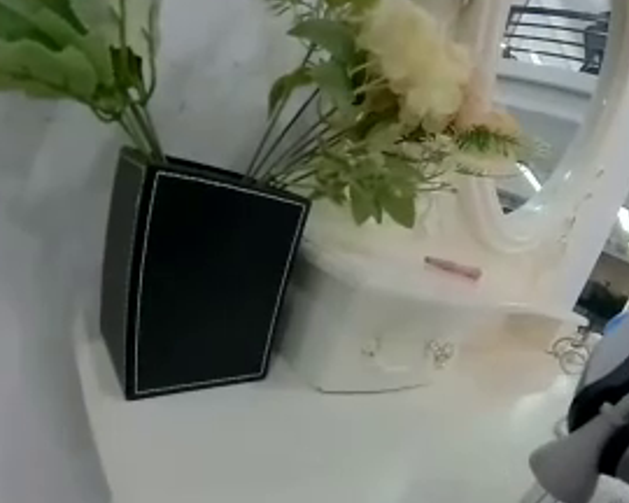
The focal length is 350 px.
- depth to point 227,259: 196 millimetres.
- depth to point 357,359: 237 millimetres.
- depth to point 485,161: 261 millimetres.
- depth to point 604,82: 606 millimetres.
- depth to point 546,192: 630 millimetres.
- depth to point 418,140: 230 millimetres.
